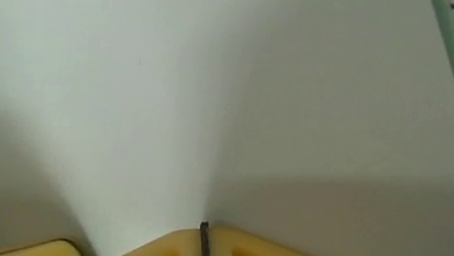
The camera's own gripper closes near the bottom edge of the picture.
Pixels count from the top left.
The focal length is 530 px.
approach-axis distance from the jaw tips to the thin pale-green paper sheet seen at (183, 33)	0.4 inches
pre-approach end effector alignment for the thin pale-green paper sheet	0.2 inches to the left and 1.5 inches up
